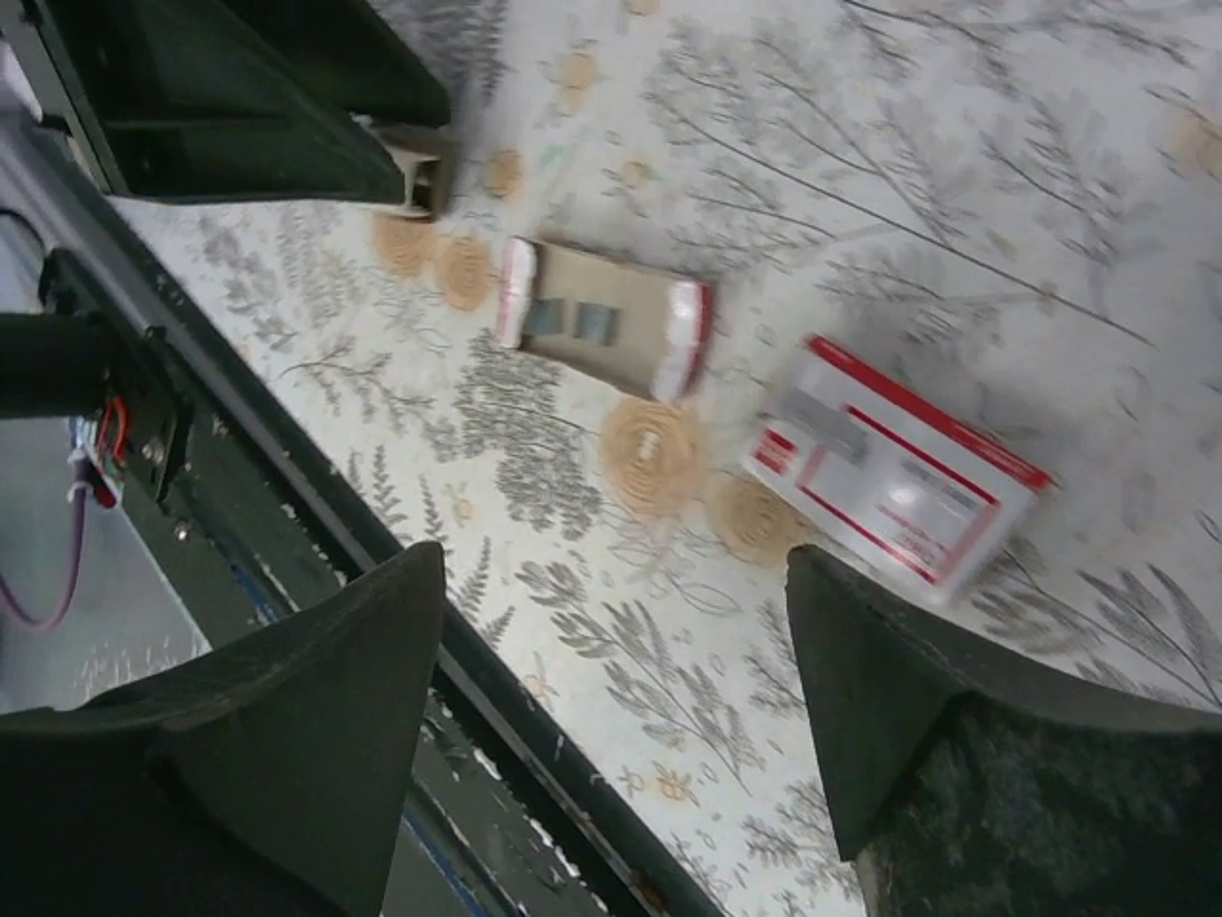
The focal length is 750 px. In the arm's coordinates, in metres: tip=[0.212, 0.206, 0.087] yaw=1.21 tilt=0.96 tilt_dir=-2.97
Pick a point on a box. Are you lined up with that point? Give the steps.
Box: at (909, 488)
Spot straight below the gripper: (786, 510)
Error right in the image ~ 0.038 m
Error up in the image ~ 0.011 m
Image right, in the arm's axes = (cos(yaw), sin(yaw)) = (cos(1.21), sin(1.21)) = (0.353, 0.936)
Image up, in the arm's axes = (-sin(yaw), cos(yaw)) = (-0.936, 0.353)
Move = error right * image right + error up * image up = 0.038 * (0.353, 0.936) + 0.011 * (-0.936, 0.353) = (0.003, 0.039) m
Target = tip + move = (0.212, 0.206) + (0.003, 0.039) = (0.215, 0.245) m
Length of the move = sqrt(0.003**2 + 0.039**2) = 0.039 m
Lined up (within 0.02 m)? 0.039 >= 0.02, so no
